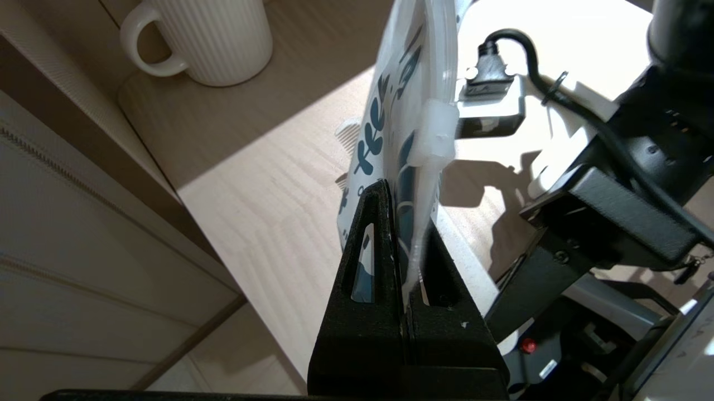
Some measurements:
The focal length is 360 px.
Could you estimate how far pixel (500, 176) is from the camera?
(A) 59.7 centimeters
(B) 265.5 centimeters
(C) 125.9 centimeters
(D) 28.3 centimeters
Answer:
D
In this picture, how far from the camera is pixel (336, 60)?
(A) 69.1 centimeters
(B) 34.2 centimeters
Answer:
B
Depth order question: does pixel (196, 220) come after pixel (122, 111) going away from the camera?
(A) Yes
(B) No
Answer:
B
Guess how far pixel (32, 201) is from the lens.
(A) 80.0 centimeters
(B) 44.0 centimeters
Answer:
B
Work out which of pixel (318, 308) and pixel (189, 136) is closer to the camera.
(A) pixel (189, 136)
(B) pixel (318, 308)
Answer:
B
